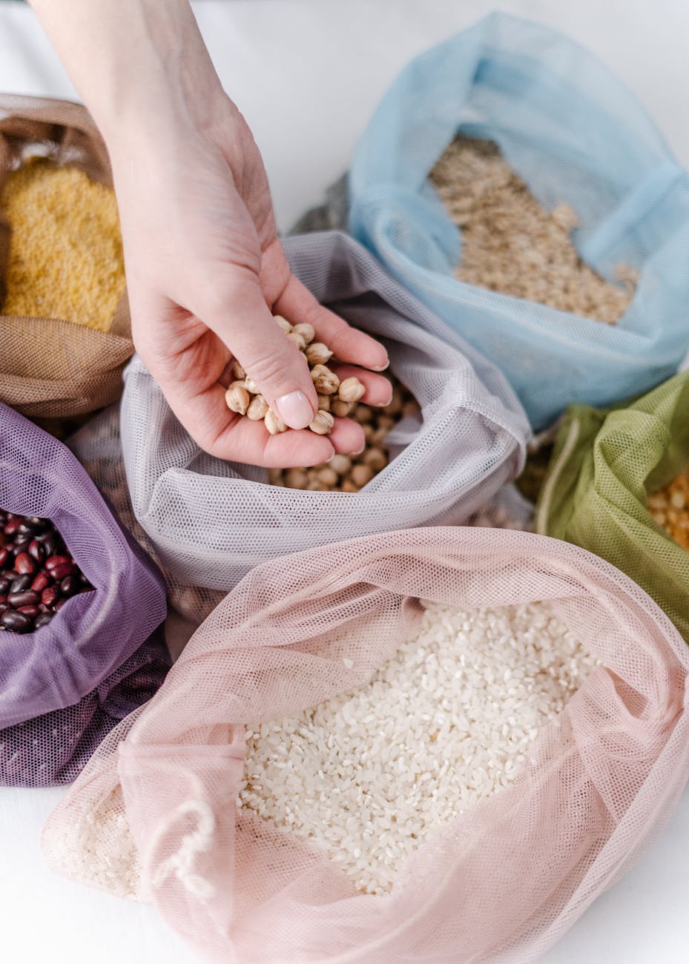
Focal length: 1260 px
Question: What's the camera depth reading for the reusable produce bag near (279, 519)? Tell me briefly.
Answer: The estimated depth of the reusable produce bag near (279, 519) from the camera is 19.3 inches.

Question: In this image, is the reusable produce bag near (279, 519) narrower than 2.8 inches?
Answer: no

